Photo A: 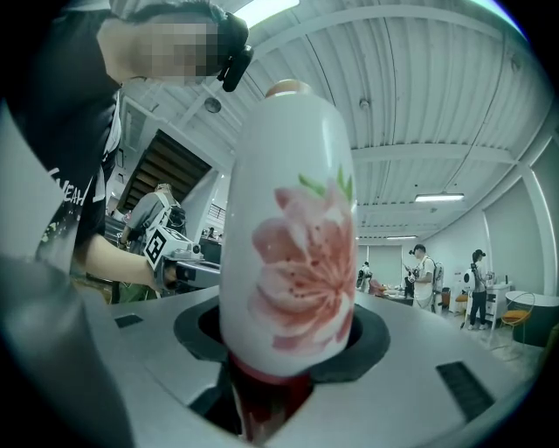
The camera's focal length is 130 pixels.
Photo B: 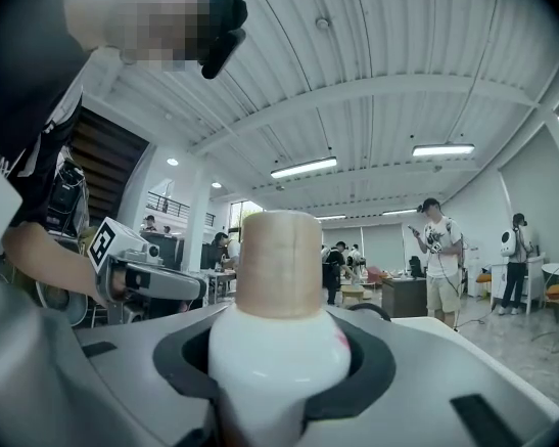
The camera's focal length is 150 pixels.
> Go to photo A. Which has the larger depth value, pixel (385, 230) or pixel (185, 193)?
pixel (385, 230)
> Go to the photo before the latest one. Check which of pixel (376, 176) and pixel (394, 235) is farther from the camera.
pixel (394, 235)
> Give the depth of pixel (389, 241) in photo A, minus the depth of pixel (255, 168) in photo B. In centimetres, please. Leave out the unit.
150
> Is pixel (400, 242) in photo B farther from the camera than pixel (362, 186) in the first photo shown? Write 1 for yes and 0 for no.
1
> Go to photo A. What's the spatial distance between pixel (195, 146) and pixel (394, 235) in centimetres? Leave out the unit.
674
